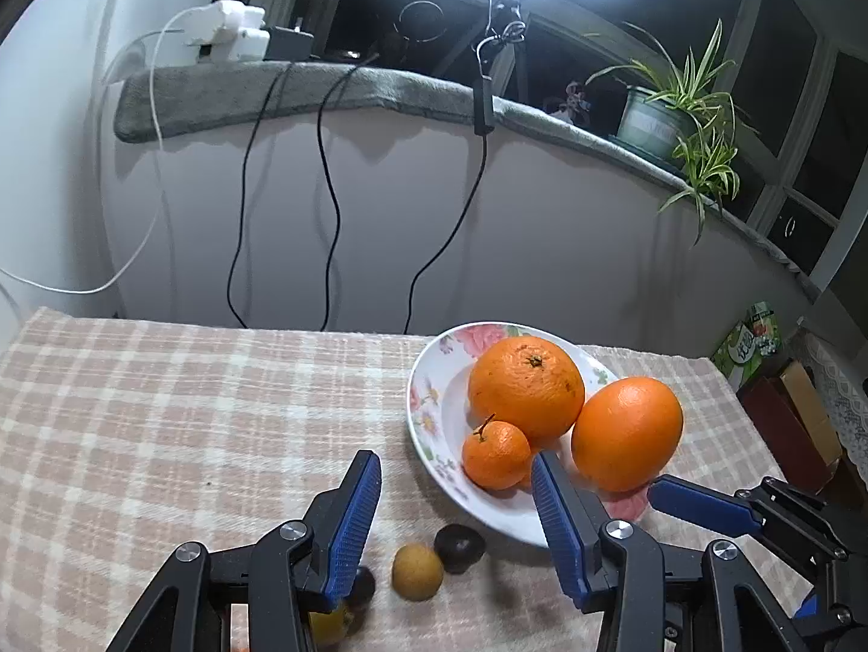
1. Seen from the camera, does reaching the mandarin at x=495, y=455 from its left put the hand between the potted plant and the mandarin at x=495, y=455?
no
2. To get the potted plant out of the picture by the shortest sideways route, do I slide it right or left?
right
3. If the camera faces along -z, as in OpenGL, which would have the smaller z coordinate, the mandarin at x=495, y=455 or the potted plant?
the potted plant
